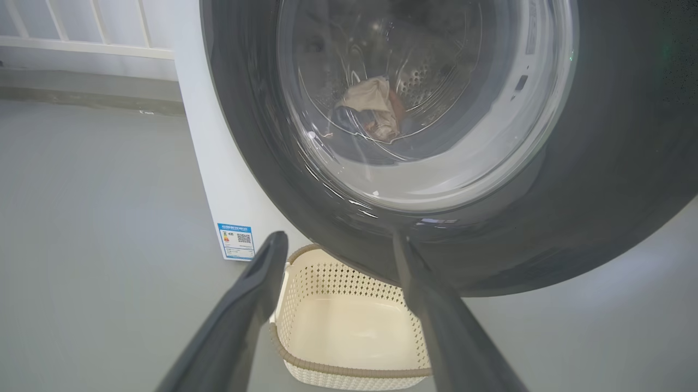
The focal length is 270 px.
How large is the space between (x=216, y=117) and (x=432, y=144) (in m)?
0.339

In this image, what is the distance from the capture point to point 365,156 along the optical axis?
45.6 centimetres

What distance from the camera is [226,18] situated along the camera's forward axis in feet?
0.944

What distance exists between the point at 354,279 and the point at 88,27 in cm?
132.2

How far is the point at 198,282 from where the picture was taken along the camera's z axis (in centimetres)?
55.0

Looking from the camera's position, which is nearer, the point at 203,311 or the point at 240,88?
the point at 240,88

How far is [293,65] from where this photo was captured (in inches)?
14.17

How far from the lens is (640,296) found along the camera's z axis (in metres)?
0.654

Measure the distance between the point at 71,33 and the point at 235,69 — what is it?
119.6 cm

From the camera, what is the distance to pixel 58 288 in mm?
497

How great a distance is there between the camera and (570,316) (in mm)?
588

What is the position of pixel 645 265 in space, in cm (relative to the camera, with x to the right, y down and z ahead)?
(90.1, 22.5, 75.6)

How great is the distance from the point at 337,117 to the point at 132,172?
722mm

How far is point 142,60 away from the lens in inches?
41.75

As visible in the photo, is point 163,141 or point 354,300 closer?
point 354,300

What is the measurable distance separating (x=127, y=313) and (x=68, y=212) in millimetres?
381

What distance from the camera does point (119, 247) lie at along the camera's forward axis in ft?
1.936

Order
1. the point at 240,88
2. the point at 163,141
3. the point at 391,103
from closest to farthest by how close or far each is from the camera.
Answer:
the point at 240,88 → the point at 391,103 → the point at 163,141

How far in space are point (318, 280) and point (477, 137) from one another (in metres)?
0.394

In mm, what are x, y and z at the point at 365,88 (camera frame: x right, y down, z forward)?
(32, -183, 475)

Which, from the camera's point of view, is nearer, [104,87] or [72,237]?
[72,237]

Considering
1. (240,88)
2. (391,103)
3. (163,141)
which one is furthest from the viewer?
(163,141)

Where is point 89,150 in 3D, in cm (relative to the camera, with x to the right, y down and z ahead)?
(-86.2, -13.6, 86.0)
